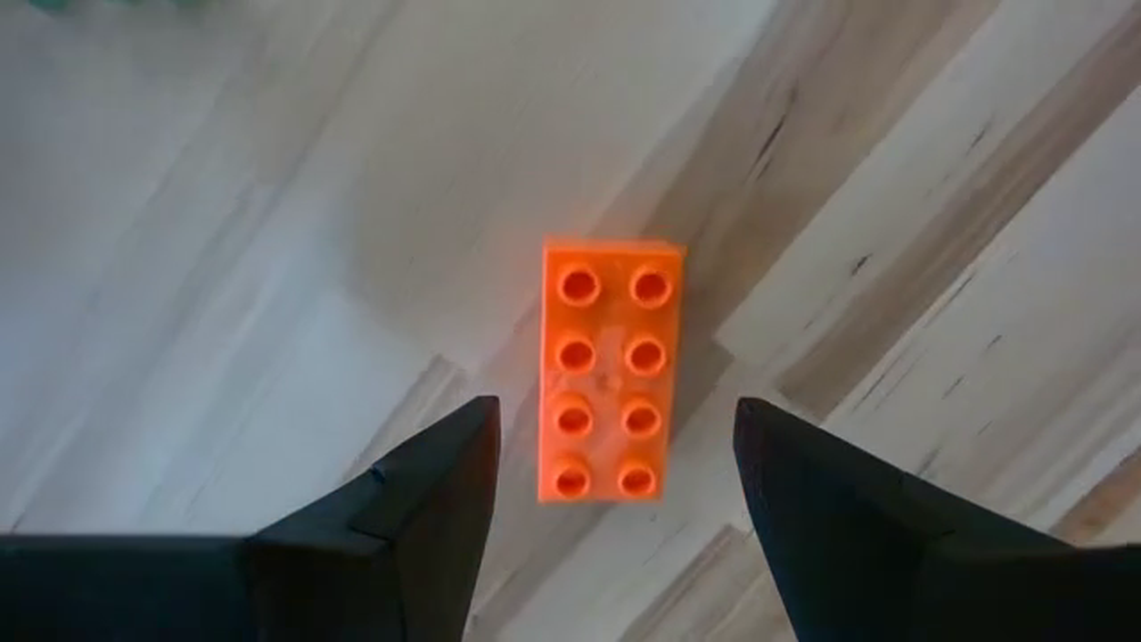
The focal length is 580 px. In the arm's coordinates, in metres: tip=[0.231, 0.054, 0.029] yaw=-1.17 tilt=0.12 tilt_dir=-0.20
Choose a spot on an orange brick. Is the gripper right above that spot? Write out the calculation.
Orange brick: at (608, 373)
Where the gripper would land: (610, 379)
Offset right in the picture ≈ -0.001 m
Offset up in the picture ≈ 0.001 m
Picture right, in the arm's axes = (cos(yaw), sin(yaw)) = (cos(-1.17), sin(-1.17)) = (0.390, -0.921)
Picture up, in the arm's axes = (-sin(yaw), cos(yaw)) = (0.921, 0.390)
Move = offset right × picture right + offset up × picture up = -0.001 × (0.390, -0.921) + 0.001 × (0.921, 0.390) = (0.001, 0.001) m
Target = tip + move = (0.231, 0.054) + (0.001, 0.001) = (0.232, 0.055) m
Length of the move = √(0.001² + 0.001²) = 0.001 m
Lined up (within 0.02 m)? 0.001 < 0.02, so yes
